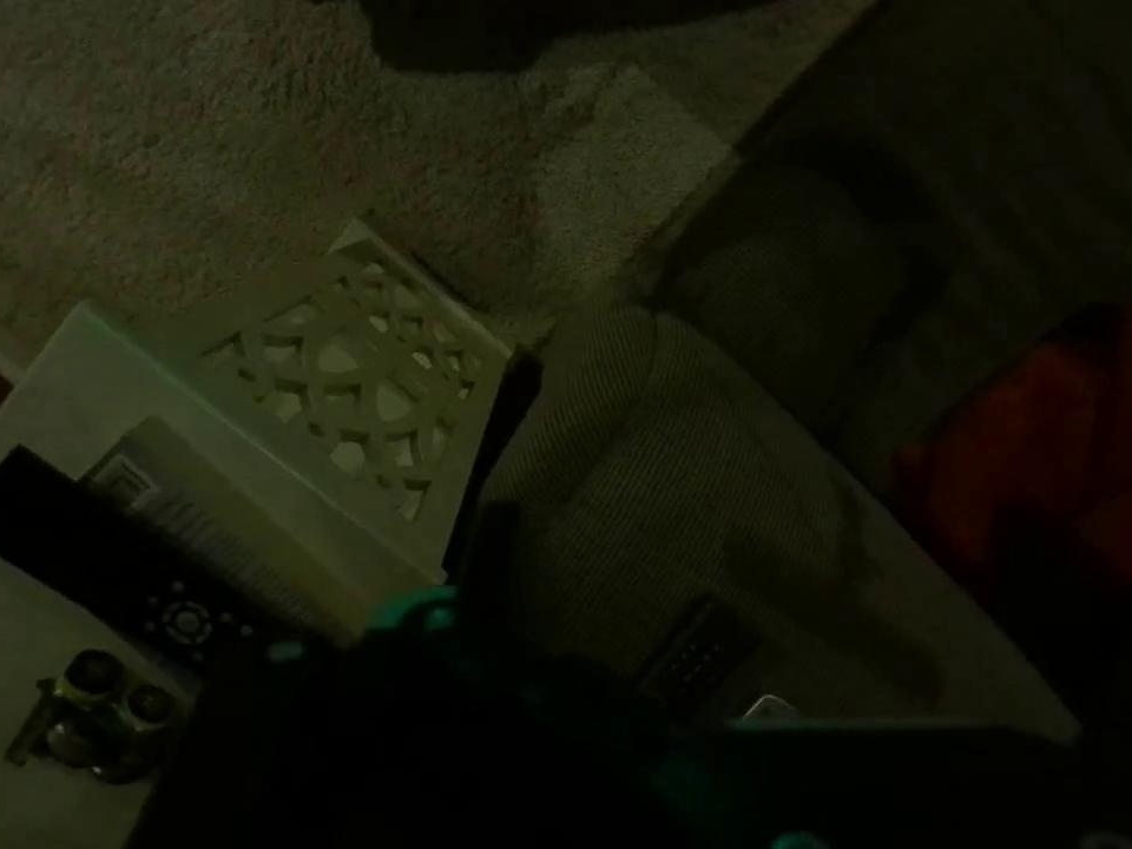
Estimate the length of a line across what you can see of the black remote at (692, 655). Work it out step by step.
Physical size ≈ 5.2 cm
Endpoints: (667, 635), (725, 681)
Size in pixels = √((725 - 667)² + (681 - 635)²) = 74 px
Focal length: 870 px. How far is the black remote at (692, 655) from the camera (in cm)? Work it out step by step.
Distance = focal length · physical size / size in pixels = 870 · 5.2 / 74 = 61.1 cm
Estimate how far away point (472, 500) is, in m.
0.75
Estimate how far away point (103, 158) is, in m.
1.17
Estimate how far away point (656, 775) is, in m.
0.08
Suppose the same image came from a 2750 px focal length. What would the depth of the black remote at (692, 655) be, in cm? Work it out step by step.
Distance = focal length · physical size / size in pixels = 2750 · 5.2 / 74 = 193.2 cm
